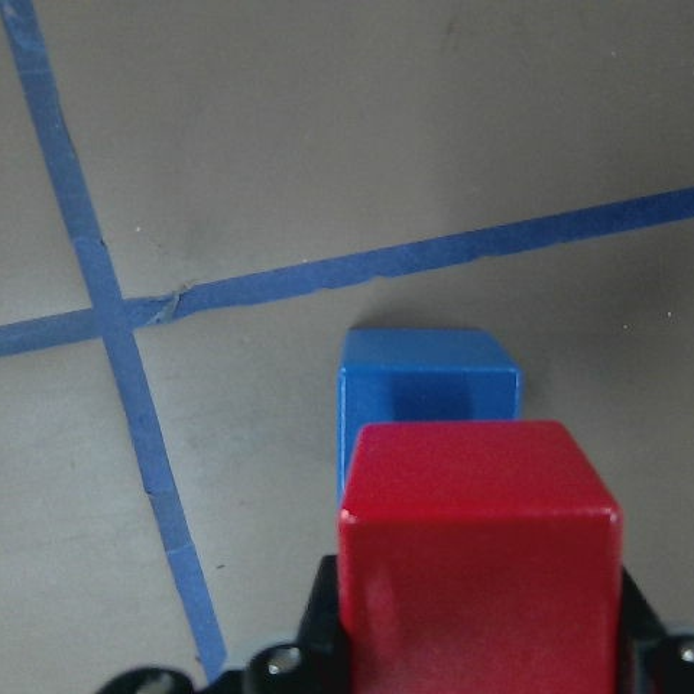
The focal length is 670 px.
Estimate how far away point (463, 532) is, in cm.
12.5
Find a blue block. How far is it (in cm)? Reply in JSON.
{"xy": [428, 379], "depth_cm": 17.8}
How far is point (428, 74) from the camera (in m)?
0.207
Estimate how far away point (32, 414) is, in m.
0.224
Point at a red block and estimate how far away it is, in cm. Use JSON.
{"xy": [479, 557], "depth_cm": 12.6}
